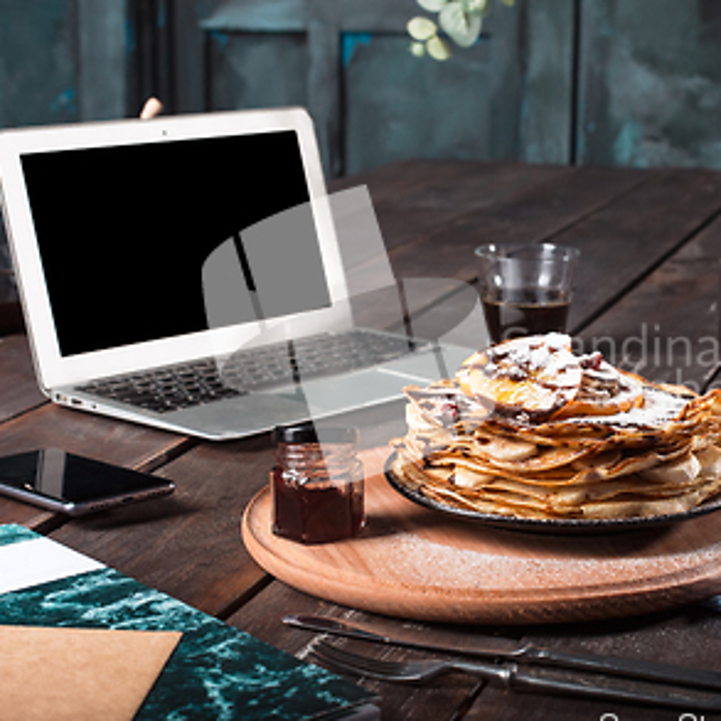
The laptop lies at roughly 142.5 centimeters from the camera.
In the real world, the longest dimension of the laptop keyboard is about 26.1 centimeters.
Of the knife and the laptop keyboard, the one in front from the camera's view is the knife.
